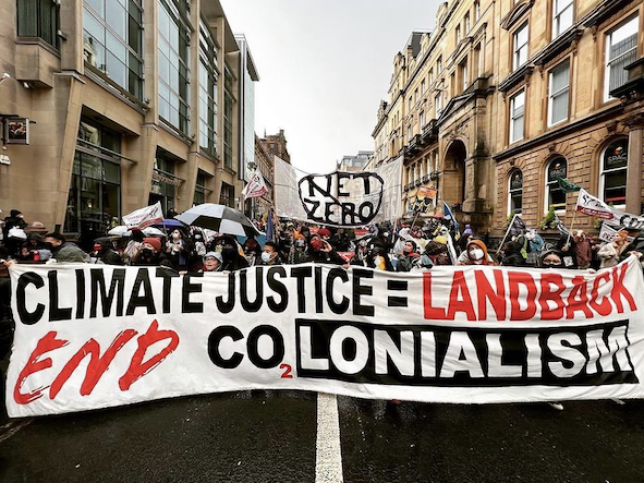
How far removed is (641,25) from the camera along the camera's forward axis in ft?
37.6

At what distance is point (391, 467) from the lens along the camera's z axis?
99.2 inches

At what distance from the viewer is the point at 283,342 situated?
3.33 meters

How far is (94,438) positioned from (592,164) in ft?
57.8

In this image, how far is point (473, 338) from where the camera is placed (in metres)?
3.26

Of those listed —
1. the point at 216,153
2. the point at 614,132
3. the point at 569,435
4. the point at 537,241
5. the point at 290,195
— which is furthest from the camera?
the point at 216,153

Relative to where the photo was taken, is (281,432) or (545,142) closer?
(281,432)

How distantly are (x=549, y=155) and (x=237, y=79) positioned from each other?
3199 centimetres

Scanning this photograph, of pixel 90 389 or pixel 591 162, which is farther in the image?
pixel 591 162

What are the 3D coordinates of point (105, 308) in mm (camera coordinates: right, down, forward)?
(-2148, 658, 3321)

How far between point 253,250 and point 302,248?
6610mm

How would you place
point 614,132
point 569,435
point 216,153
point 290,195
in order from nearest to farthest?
1. point 569,435
2. point 290,195
3. point 614,132
4. point 216,153

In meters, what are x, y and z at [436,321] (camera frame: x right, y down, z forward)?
(1.14, 0.79, 3.32)

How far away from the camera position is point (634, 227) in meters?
6.41

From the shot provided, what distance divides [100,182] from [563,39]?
2167 centimetres

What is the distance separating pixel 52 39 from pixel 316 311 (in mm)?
13760

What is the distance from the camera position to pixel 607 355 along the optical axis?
3.20m

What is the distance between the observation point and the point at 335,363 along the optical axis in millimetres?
3283

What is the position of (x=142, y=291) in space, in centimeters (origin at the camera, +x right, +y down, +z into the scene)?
(-181, 51, 338)

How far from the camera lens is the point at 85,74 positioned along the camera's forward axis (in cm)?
1222

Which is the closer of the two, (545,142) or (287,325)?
(287,325)

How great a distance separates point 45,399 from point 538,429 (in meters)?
4.50

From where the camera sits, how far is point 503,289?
3.36 m
